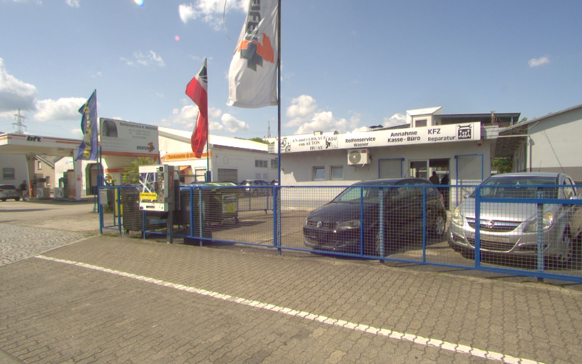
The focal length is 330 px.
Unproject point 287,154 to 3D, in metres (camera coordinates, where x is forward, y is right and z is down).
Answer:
(17.23, -0.19, -1.35)

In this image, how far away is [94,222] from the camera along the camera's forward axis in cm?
1237

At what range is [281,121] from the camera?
6.29m

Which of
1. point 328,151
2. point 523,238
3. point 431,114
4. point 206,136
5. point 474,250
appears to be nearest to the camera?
point 523,238

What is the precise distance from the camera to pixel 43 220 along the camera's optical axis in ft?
43.9

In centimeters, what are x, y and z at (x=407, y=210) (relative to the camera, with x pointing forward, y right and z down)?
(503, 175, 41)

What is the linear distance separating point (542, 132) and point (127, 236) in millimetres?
31346

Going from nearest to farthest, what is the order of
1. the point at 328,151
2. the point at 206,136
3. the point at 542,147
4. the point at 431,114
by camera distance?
the point at 206,136 → the point at 328,151 → the point at 542,147 → the point at 431,114

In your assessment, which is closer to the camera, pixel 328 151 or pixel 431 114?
pixel 328 151

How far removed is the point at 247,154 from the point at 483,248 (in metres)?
30.7

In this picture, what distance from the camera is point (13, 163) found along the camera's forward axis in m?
49.4

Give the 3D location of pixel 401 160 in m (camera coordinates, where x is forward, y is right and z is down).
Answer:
(14.17, 4.68, -0.90)

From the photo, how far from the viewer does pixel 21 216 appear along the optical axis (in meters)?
15.3

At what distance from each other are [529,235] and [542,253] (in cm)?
74

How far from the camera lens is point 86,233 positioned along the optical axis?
31.3ft

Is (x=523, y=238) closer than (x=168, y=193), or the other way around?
(x=523, y=238)

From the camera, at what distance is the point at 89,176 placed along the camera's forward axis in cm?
4163

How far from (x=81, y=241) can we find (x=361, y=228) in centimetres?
701

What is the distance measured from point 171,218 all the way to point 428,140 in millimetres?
9871

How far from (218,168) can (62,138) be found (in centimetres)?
1242

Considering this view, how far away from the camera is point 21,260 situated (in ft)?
21.5

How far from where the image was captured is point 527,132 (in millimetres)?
29010

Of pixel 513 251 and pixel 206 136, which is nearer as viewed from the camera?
pixel 513 251
